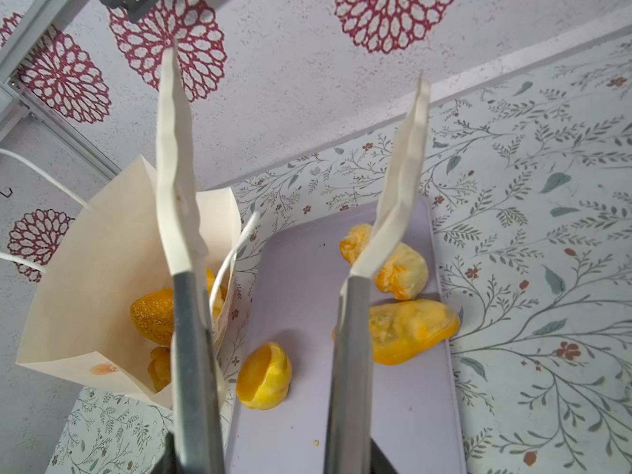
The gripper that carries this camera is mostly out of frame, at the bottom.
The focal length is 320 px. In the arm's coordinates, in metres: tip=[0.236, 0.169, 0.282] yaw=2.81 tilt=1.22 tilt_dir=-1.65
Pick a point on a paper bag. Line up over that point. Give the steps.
Paper bag: at (100, 273)
Spot straight below the gripper: (271, 453)
Error right in the image ≈ -0.251 m
Error up in the image ≈ 0.200 m
Image right, in the arm's axes = (cos(yaw), sin(yaw)) = (cos(2.81), sin(2.81)) = (-0.946, 0.326)
Image up, in the arm's axes = (-sin(yaw), cos(yaw)) = (-0.326, -0.946)
Move = error right × image right + error up × image up = -0.251 × (-0.946, 0.326) + 0.200 × (-0.326, -0.946) = (0.172, -0.271) m
Target = tip + move = (0.236, 0.169) + (0.172, -0.271) = (0.408, -0.102) m
Length of the move = √(0.172² + (-0.271)²) = 0.321 m
Lined up before the move (within 0.02 m)? 0.321 ≥ 0.02, so no
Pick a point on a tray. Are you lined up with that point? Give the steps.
Tray: at (389, 439)
Spot straight below the gripper: (271, 453)
Error right in the image ≈ -0.038 m (measured in the arm's xy plane; from this camera angle, the point appears right of the landing spot)
Error up in the image ≈ 0.054 m
Image right, in the arm's axes = (cos(yaw), sin(yaw)) = (cos(2.81), sin(2.81)) = (-0.946, 0.326)
Image up, in the arm's axes = (-sin(yaw), cos(yaw)) = (-0.326, -0.946)
Move = error right × image right + error up × image up = -0.038 × (-0.946, 0.326) + 0.054 × (-0.326, -0.946) = (0.018, -0.063) m
Target = tip + move = (0.236, 0.169) + (0.018, -0.063) = (0.254, 0.106) m
Length of the move = √(0.018² + (-0.063)²) = 0.066 m
Lined up (within 0.02 m)? 0.066 ≥ 0.02, so no
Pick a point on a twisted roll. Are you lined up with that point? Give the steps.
Twisted roll: at (398, 271)
Spot straight below the gripper: (271, 453)
Error right in the image ≈ 0.024 m
Error up in the image ≈ 0.192 m
Image right, in the arm's axes = (cos(yaw), sin(yaw)) = (cos(2.81), sin(2.81)) = (-0.946, 0.326)
Image up, in the arm's axes = (-sin(yaw), cos(yaw)) = (-0.326, -0.946)
Move = error right × image right + error up × image up = 0.024 × (-0.946, 0.326) + 0.192 × (-0.326, -0.946) = (-0.085, -0.174) m
Target = tip + move = (0.236, 0.169) + (-0.085, -0.174) = (0.151, -0.005) m
Length of the move = √((-0.085)² + (-0.174)²) = 0.194 m
Lined up (within 0.02 m)? 0.194 ≥ 0.02, so no
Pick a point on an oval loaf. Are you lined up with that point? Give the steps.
Oval loaf: at (412, 332)
Spot straight below the gripper: (271, 453)
Error right in the image ≈ 0.018 m
Error up in the image ≈ 0.132 m
Image right, in the arm's axes = (cos(yaw), sin(yaw)) = (cos(2.81), sin(2.81)) = (-0.946, 0.326)
Image up, in the arm's axes = (-sin(yaw), cos(yaw)) = (-0.326, -0.946)
Move = error right × image right + error up × image up = 0.018 × (-0.946, 0.326) + 0.132 × (-0.326, -0.946) = (-0.060, -0.119) m
Target = tip + move = (0.236, 0.169) + (-0.060, -0.119) = (0.176, 0.050) m
Length of the move = √((-0.060)² + (-0.119)²) = 0.133 m
Lined up (within 0.02 m)? 0.133 ≥ 0.02, so no
